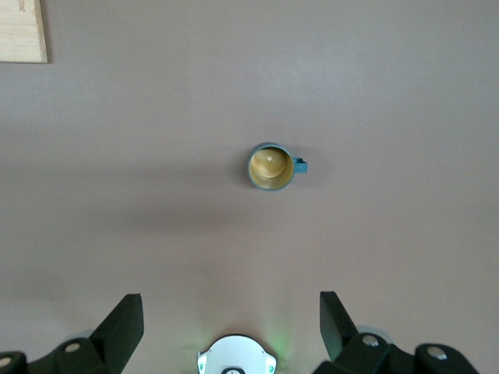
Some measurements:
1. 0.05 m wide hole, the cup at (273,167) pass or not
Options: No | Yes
No
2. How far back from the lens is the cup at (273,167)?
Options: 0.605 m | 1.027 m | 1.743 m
0.605 m
